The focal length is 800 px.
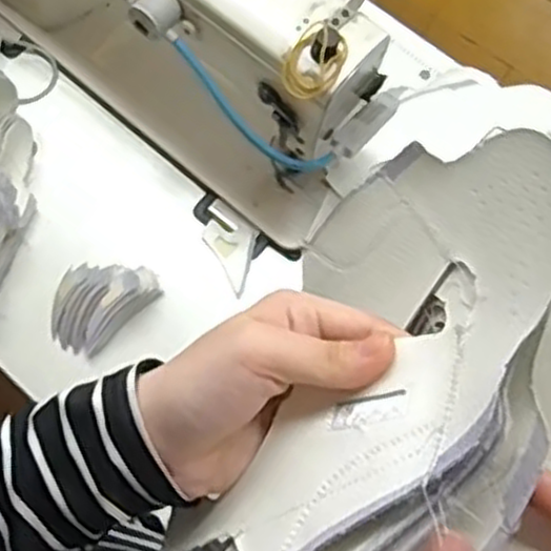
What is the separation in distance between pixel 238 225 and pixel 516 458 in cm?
52.2

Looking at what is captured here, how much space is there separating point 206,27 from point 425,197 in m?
0.356

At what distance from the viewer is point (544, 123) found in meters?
0.792

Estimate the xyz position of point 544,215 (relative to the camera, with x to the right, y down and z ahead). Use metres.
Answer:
(0.088, -0.021, 0.271)

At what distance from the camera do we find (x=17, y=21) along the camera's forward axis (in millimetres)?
774

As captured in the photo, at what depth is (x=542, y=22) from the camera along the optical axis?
167.4 centimetres

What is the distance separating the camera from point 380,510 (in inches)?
10.86

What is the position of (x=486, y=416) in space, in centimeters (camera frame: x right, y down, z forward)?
(6.5, 4.2, 26.3)

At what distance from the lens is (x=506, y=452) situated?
0.275 metres

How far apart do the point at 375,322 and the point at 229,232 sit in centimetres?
45.1

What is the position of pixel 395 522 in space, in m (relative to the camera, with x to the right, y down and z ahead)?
(0.038, 0.078, 0.274)

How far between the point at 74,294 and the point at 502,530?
0.515 meters

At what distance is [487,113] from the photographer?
802mm

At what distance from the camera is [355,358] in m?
0.320

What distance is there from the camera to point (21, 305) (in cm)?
75.0

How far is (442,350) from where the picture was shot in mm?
305
